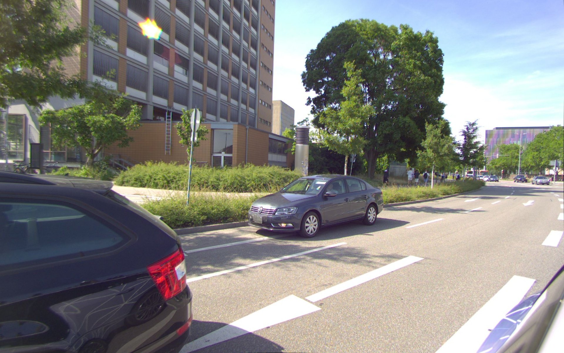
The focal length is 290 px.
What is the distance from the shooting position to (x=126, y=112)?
2421cm

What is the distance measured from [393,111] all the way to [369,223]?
25262 mm

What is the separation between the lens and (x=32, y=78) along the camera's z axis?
207 inches

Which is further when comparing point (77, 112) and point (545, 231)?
point (77, 112)

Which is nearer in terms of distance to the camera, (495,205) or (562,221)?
(562,221)

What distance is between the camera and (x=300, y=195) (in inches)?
283

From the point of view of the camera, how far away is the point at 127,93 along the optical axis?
22.1ft

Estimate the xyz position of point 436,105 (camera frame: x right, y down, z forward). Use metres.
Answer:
(16.31, -6.70, 30.09)

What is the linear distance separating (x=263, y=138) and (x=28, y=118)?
21.7m

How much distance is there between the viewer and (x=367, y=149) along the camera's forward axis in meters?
33.3

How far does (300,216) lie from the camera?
6590mm

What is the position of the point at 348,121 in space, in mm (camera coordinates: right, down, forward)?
(2929, -2091, 12161)

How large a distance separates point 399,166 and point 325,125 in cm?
3815

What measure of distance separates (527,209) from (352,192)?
10676 mm

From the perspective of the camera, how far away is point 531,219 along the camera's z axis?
10.1 metres

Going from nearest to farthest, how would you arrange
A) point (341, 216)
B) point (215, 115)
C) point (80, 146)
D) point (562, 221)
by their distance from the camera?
point (341, 216)
point (562, 221)
point (80, 146)
point (215, 115)

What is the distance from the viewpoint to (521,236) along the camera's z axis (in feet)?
23.7

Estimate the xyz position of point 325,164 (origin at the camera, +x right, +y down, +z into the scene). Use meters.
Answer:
(6.98, -1.26, 43.46)

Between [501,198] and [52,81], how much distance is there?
24607mm

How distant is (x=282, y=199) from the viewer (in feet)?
23.4

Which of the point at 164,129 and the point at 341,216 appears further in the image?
the point at 164,129

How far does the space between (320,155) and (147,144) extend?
72.7 ft

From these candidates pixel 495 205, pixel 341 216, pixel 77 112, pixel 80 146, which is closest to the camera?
pixel 341 216
